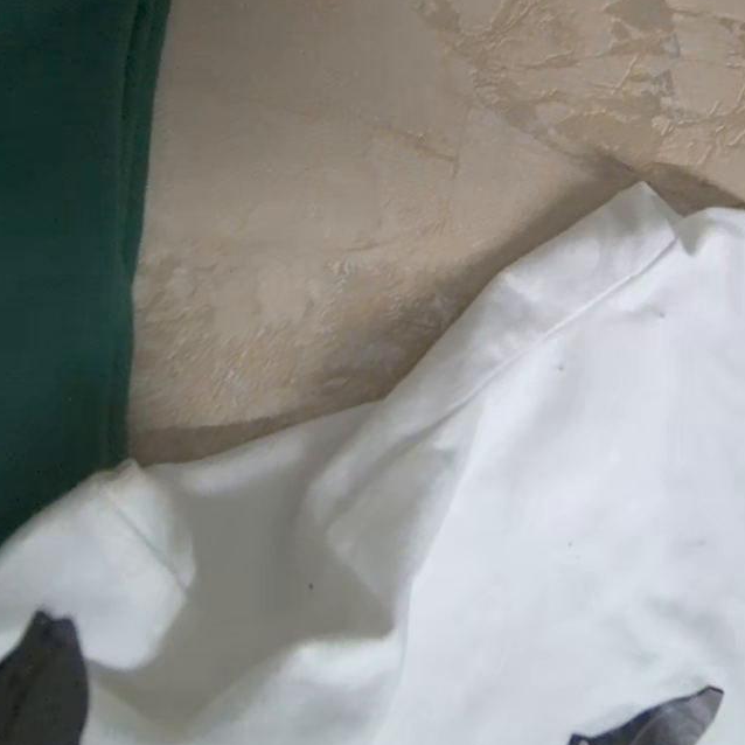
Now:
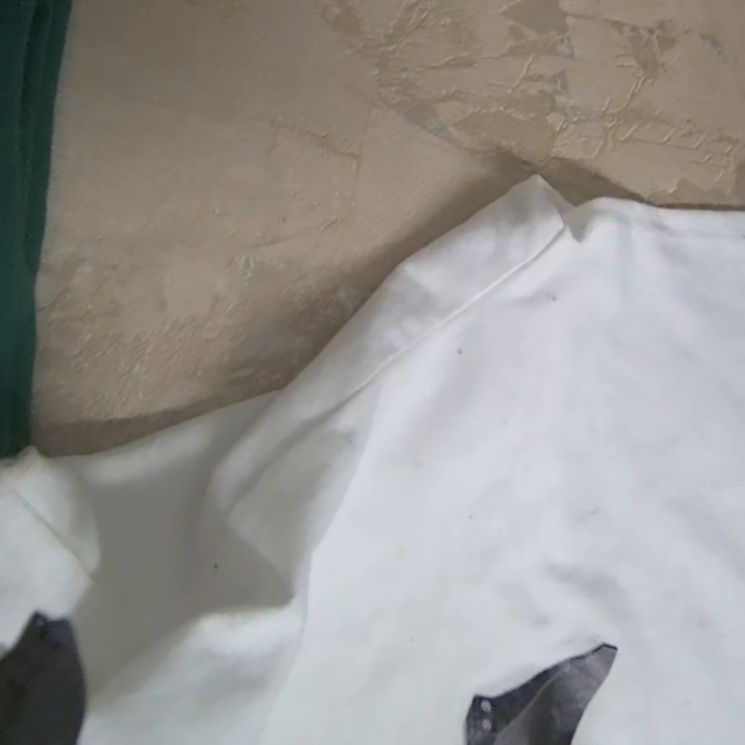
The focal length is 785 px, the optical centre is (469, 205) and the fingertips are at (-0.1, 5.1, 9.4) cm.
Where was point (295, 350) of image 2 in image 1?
[389, 360]
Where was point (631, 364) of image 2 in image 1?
[741, 386]
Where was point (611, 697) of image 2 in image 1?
[716, 743]
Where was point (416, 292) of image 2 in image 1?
[516, 304]
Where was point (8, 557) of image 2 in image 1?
[108, 573]
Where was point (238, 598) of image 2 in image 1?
[336, 624]
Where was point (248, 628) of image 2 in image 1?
[347, 658]
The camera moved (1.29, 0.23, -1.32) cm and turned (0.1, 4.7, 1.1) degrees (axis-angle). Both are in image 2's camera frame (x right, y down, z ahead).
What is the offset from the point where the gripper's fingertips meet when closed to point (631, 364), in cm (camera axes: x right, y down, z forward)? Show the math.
Same point in image 1: (741, 386)
Lens distortion: small
With the camera's turn undone = (741, 386) rotated by (-0.1, -4.7, -1.1) degrees = (674, 378)
Shift in x = 674 - 631 = 43 px
Pixels from centre = 674 - 469 = 205 px
Depth = (focal length * move right - pixels from centre * move ahead) / shift = (785 * 1.29 - 205 * (-1.32)) / 43 = (1012.65 - (-270.6)) / 43 = 1283.25 / 43 = 29.8 cm
Right of the camera: about 6.1 cm
Down from the camera: about 5.7 cm
Offset = (right, down, depth) - fingertips = (6.1, 5.7, 29.8) - (-0.1, 5.1, 9.4) = (6.2, 0.6, 20.4) cm
Would closing now pinch that exact spot? no
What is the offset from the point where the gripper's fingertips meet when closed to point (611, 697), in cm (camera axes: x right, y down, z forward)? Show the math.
Same point in image 1: (716, 743)
Lens distortion: small
With the camera's turn undone = (716, 743) rotated by (-0.1, -4.7, -1.1) degrees = (657, 729)
Shift in x = 657 - 611 = 46 px
Pixels from centre = 657 - 469 = 188 px
Depth = (focal length * move right - pixels from centre * move ahead) / shift = (785 * 1.29 - 188 * (-1.32)) / 46 = (1012.65 - (-248.16)) / 46 = 1260.81 / 46 = 27.4 cm
Right of the camera: about 5.0 cm
Down from the camera: about 16.1 cm
Offset = (right, down, depth) - fingertips = (5.0, 16.1, 27.4) - (-0.1, 5.1, 9.4) = (5.1, 11.0, 18.0) cm
Would closing now pinch that exact spot? no
